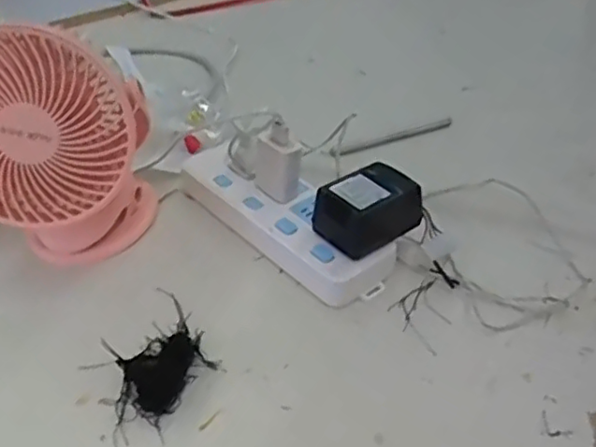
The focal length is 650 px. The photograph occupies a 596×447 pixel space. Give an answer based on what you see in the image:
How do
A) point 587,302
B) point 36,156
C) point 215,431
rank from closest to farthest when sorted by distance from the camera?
point 215,431
point 36,156
point 587,302

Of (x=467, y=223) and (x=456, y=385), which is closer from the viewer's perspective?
(x=456, y=385)

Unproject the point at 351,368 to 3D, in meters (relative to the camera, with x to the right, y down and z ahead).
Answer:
(0.036, 0.098, 0.438)

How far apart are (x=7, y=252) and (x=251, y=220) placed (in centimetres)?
19.8

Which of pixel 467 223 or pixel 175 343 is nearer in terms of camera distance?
pixel 175 343

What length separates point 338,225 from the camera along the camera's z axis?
0.476 metres

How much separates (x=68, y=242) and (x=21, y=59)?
161mm

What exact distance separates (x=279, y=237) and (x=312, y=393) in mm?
130

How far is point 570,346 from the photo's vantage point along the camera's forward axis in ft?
1.528

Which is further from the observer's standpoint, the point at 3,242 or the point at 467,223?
the point at 467,223

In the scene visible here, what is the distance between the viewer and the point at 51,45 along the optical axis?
0.416m

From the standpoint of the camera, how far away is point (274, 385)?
42.8 cm

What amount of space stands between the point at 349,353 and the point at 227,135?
292mm

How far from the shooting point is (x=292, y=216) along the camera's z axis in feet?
1.725

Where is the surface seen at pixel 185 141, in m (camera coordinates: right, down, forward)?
(-0.111, -0.081, 0.639)

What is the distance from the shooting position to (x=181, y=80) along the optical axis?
774 millimetres

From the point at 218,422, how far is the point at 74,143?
0.694ft

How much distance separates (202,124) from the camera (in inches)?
26.04

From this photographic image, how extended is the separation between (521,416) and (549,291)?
12.0cm

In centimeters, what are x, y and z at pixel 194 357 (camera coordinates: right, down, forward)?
(-7.0, 9.0, 43.4)

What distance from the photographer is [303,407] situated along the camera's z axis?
41.6cm

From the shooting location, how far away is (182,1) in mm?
1077

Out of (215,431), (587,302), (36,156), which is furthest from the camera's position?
(587,302)
